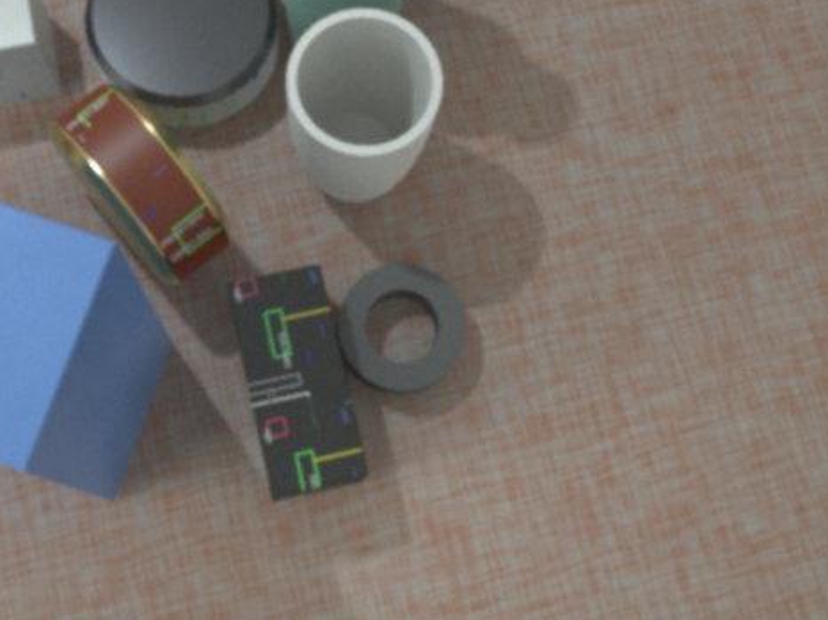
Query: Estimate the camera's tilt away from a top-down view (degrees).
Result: About 12 degrees
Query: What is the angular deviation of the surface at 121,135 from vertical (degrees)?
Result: About 80 degrees
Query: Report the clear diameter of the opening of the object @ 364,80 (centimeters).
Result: About 5.3 cm
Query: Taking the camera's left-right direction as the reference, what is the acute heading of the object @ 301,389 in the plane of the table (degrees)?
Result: About 76 degrees
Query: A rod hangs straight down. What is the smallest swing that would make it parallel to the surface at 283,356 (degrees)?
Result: About 90 degrees
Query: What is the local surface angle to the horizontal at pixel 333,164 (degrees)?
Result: About 89 degrees
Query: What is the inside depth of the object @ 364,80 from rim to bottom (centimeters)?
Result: About 9.1 cm
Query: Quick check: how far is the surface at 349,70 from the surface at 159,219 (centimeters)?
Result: About 11.1 cm
